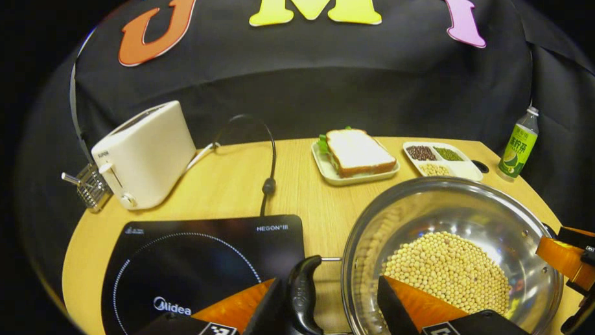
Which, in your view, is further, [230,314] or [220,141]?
[220,141]

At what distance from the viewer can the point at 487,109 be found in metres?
0.461

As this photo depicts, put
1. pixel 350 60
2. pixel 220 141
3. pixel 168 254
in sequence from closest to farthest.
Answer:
pixel 168 254
pixel 350 60
pixel 220 141

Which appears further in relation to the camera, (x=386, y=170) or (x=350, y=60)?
(x=350, y=60)

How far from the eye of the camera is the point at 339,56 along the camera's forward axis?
0.477m

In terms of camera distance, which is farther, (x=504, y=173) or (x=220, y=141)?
(x=220, y=141)

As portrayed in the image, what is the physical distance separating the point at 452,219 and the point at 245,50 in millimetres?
613

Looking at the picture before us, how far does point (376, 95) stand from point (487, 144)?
0.495m

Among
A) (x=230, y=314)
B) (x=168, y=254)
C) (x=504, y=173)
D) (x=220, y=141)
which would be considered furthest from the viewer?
(x=220, y=141)

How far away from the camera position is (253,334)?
68 mm

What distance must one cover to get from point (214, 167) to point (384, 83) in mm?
499

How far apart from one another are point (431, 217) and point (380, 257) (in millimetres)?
93

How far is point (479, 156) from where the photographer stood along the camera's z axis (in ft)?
1.187

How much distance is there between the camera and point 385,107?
0.546 m

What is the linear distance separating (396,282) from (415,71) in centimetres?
60.4

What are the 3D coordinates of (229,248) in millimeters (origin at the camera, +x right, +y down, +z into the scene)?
(-71, 88, 186)

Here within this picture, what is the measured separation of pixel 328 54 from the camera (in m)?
0.476

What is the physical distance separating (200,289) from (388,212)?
20.4 cm

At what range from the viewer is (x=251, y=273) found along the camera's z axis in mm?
160

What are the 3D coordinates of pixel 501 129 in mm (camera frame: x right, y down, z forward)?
(737, -208, 478)

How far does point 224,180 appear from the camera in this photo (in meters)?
0.372

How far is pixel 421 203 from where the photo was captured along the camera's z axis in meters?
0.202

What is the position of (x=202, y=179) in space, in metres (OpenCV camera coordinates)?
(-0.190, 0.021, 0.383)
